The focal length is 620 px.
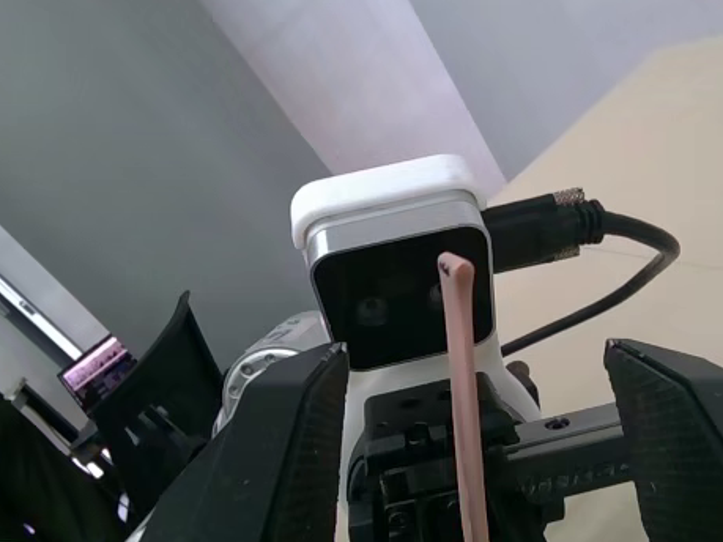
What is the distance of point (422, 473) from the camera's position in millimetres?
143

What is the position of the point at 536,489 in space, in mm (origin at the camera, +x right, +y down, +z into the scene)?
(41, 51, 140)

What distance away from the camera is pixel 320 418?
0.077 meters

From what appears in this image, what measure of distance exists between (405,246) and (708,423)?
0.275 ft

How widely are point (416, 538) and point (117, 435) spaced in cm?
113.3

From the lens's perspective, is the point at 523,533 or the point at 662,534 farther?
the point at 523,533

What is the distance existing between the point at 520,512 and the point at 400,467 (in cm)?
3.0

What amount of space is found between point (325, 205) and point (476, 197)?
3.6 centimetres

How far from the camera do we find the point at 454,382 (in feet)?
0.412

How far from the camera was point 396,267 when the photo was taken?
5.68 inches

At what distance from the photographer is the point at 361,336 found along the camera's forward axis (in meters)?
0.152

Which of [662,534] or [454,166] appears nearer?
[662,534]

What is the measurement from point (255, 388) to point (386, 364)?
0.083 meters

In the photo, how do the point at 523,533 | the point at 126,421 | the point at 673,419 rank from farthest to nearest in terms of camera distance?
the point at 126,421
the point at 523,533
the point at 673,419

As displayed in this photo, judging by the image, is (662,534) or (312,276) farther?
(312,276)

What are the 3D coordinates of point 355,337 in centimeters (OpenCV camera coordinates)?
(-0.1, 1.7, 15.2)

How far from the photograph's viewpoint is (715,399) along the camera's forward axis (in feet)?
0.223

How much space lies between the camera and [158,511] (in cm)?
6.4

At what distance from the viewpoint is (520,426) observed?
0.540 ft

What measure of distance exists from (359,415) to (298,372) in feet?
0.303

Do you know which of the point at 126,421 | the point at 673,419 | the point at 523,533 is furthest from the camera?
the point at 126,421

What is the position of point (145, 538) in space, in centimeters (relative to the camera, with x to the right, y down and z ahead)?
(-2.1, 2.6, 6.2)

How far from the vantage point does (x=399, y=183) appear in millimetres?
149
